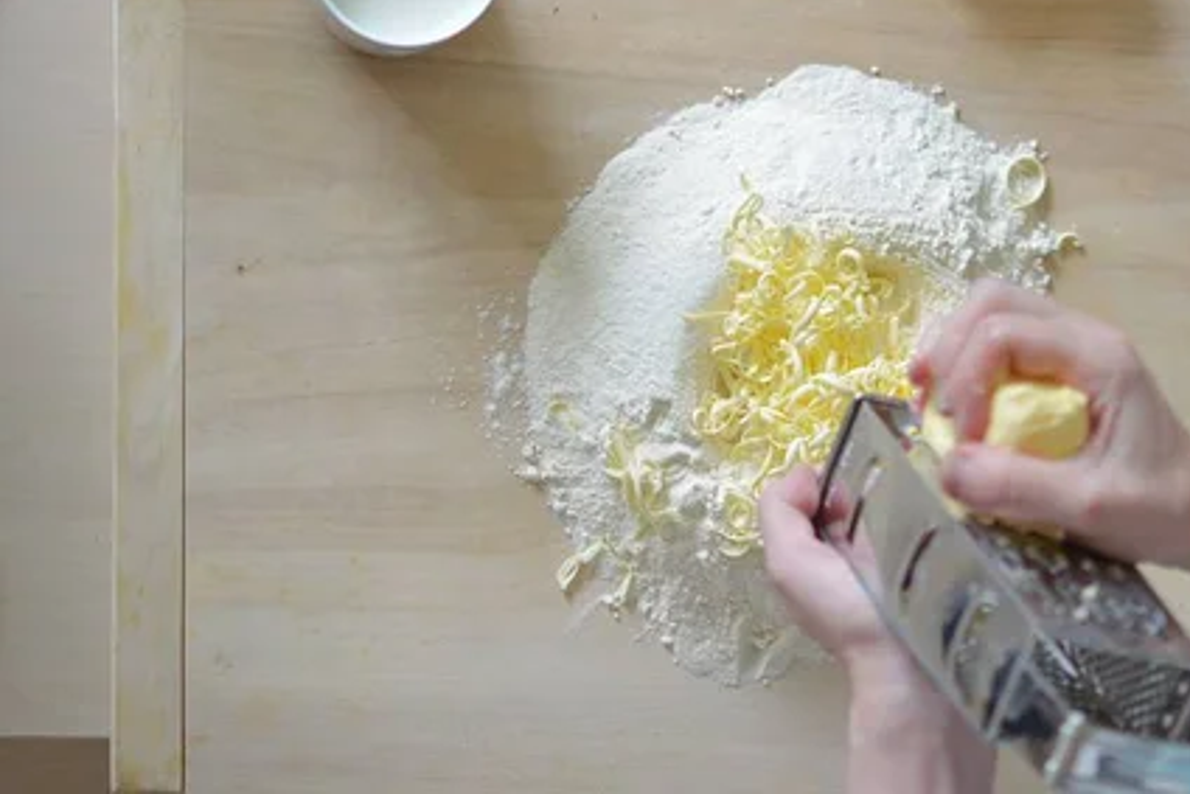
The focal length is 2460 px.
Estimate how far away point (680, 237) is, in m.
1.173
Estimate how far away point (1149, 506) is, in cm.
99.1
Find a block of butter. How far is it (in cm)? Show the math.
Position in the image: (1011, 430)
Edges: (913, 458), (1087, 408)
Span in pixels = √((1087 - 913)² + (458 - 408)²) = 181 px
True span ≈ 7.3 cm
Distance from the camera = focal length × true span / span in pixels = 2460 × 7.3 / 181 = 99.2 cm
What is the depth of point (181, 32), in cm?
118.5
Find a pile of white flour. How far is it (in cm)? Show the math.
Position in the image: (680, 273)
Edges: (573, 593), (882, 82)
Span in pixels = √((882 - 573)² + (593 - 82)²) = 597 px
True span ≈ 28.8 cm
Distance from the camera = focal length × true span / span in pixels = 2460 × 28.8 / 597 = 118.7 cm
